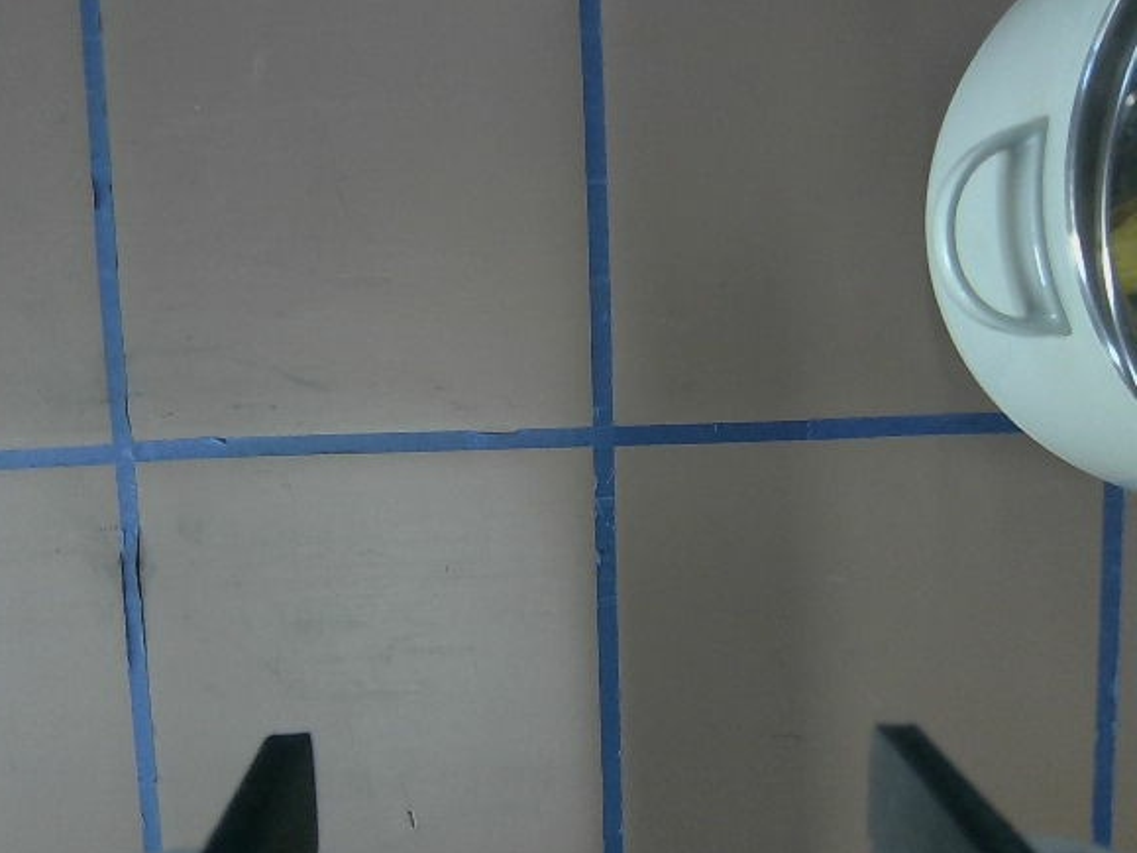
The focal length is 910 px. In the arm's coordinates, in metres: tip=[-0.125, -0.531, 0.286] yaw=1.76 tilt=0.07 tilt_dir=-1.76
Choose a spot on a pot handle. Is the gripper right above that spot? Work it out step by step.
Pot handle: at (1026, 140)
Spot straight below the gripper: (580, 496)
Gap right in the image ≈ 0.150 m
Gap up in the image ≈ 0.140 m
Image right, in the arm's axes = (cos(yaw), sin(yaw)) = (cos(1.76), sin(1.76)) = (-0.188, 0.982)
Image up, in the arm's axes = (-sin(yaw), cos(yaw)) = (-0.982, -0.188)
Move = gap right × image right + gap up × image up = 0.150 × (-0.188, 0.982) + 0.140 × (-0.982, -0.188) = (-0.166, 0.121) m
New position = tip + move = (-0.125, -0.531) + (-0.166, 0.121) = (-0.291, -0.410) m
Distance to move = √((-0.166)² + 0.121²) = 0.205 m
Lined up (within 0.02 m)? 0.205 ≥ 0.02, so no
